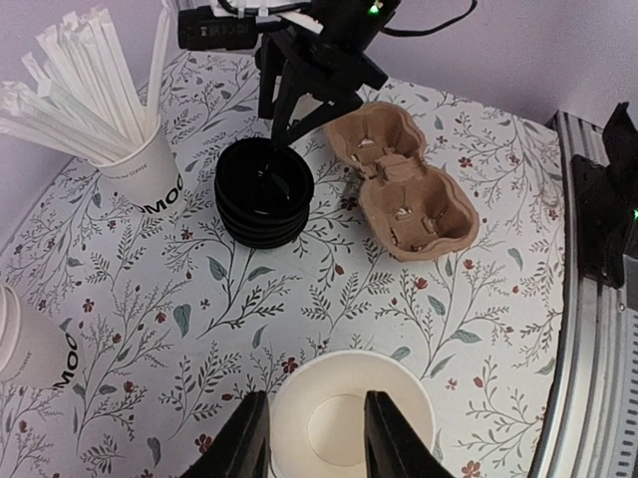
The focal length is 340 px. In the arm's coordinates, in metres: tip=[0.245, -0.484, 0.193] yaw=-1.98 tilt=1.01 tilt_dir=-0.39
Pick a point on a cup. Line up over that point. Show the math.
Cup: pixel (41, 356)
Spot straight below the gripper: (327, 419)
Offset right in the picture ≈ -0.244 m
Offset up in the picture ≈ 0.020 m
Picture right, in the arm's axes = (cos(yaw), sin(yaw)) = (cos(-1.98), sin(-1.98)) = (-0.398, -0.917)
Picture up, in the arm's axes = (-sin(yaw), cos(yaw)) = (0.917, -0.398)
Move = offset right × picture right + offset up × picture up = -0.244 × (-0.398, -0.917) + 0.020 × (0.917, -0.398) = (0.115, 0.216) m
Goal = tip + move = (0.245, -0.484) + (0.115, 0.216) = (0.360, -0.268) m
Length of the move = √(0.115² + 0.216²) = 0.245 m
Lined up before the move (within 0.02 m)? 0.245 ≥ 0.02, so no
